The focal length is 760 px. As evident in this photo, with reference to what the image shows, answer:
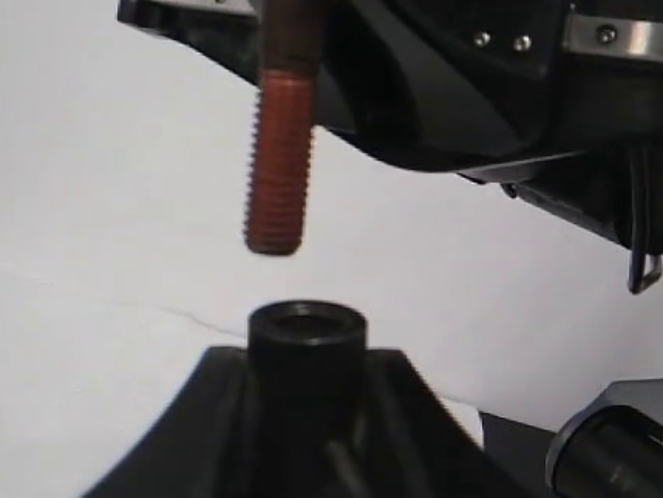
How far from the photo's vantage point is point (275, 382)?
0.343ft

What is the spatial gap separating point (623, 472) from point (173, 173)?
439 mm

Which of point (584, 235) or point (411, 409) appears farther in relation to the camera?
point (584, 235)

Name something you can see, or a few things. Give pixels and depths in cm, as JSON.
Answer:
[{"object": "black sleeve", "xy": [305, 353], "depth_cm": 10.3}]

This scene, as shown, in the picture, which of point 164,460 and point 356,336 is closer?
point 164,460

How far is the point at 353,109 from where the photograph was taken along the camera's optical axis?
0.166 metres

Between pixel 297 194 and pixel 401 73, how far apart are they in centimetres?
4.0

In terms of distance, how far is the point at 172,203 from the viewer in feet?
2.334

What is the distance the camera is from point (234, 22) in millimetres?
195

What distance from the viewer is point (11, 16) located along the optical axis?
2.150 ft

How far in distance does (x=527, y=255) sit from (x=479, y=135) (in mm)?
540

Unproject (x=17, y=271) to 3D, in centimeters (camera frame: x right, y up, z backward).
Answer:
(-32.3, -2.3, -77.6)

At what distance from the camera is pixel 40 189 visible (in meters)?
0.730

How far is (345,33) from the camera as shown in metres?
0.142

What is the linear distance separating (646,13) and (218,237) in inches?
23.13

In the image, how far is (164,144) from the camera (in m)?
0.685

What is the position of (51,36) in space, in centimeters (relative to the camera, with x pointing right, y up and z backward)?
(-24.9, 18.9, -65.6)

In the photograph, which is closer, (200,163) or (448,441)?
(448,441)
